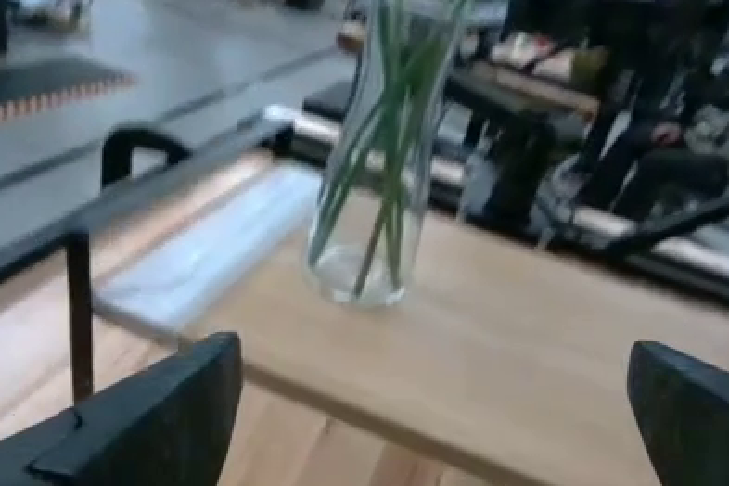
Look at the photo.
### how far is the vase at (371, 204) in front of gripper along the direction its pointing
Approximately 185 millimeters.

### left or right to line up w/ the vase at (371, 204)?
Left!

